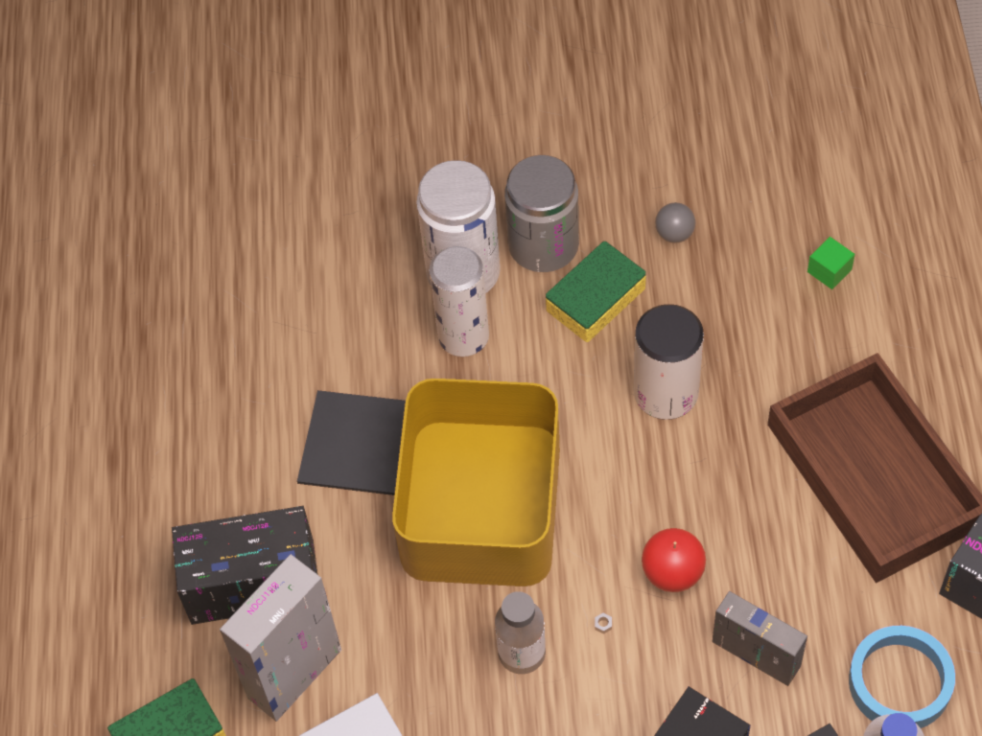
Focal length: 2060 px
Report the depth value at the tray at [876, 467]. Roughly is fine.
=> 7 ft
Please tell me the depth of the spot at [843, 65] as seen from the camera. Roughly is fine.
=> 8 ft
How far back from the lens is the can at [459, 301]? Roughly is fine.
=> 7 ft
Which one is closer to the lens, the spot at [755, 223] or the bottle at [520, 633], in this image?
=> the bottle at [520, 633]
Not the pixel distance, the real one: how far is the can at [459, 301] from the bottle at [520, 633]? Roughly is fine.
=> 1 ft
